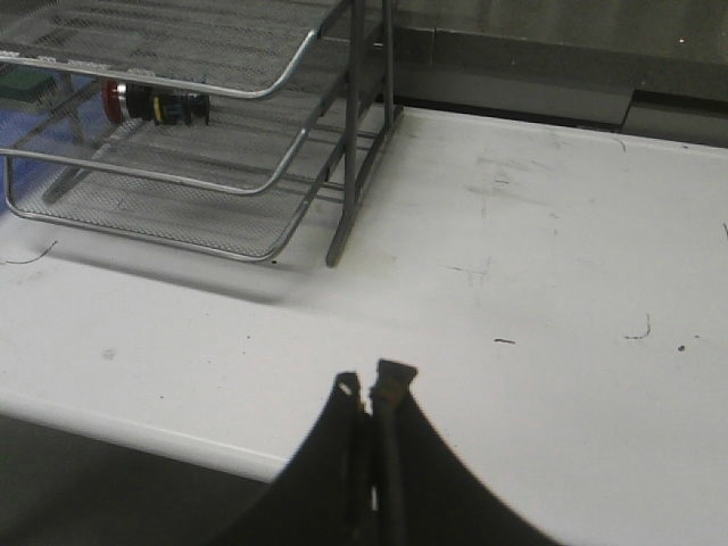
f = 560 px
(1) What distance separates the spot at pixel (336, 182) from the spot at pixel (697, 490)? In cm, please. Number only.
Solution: 37
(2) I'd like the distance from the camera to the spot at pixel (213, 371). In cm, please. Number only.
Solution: 39
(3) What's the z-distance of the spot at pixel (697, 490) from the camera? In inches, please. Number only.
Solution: 13
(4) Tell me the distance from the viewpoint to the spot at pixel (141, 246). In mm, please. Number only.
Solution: 488
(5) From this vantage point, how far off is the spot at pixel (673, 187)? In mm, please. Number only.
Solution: 570
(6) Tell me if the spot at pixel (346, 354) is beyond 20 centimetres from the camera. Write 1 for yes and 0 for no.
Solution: 1
